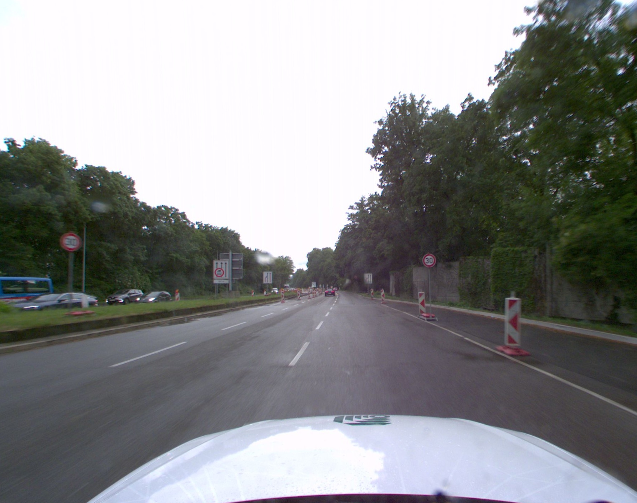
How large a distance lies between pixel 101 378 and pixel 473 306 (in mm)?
19445

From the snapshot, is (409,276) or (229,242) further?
(229,242)

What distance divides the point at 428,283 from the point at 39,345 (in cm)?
3100

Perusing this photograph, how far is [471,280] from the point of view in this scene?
24685 millimetres

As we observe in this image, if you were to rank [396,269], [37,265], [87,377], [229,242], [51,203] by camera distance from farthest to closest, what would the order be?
[229,242]
[396,269]
[37,265]
[51,203]
[87,377]

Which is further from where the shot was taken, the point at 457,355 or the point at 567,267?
the point at 567,267

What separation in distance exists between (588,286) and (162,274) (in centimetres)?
5863

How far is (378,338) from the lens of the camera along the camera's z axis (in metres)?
9.97

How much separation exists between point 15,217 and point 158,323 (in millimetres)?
28212

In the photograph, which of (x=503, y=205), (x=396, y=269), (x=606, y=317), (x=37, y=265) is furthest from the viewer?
(x=396, y=269)

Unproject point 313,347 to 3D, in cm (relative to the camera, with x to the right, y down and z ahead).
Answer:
(-9, 243, 869)

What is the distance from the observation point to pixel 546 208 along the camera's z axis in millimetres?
14531

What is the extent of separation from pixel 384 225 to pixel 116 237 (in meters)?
38.9

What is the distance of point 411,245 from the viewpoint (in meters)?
34.8

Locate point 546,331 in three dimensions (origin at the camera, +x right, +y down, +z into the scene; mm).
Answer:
(7490, 2556, 10349)

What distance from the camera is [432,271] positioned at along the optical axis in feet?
113

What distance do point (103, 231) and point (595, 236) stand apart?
58.3 m

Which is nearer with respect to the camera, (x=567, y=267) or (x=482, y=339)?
(x=482, y=339)

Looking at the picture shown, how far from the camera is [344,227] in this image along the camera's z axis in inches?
3052

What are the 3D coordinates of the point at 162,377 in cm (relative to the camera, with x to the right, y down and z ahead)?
(-267, 218, 620)

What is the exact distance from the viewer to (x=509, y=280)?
1919 cm

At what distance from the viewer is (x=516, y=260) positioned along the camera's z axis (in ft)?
64.2

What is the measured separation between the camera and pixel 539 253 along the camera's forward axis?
60.2ft
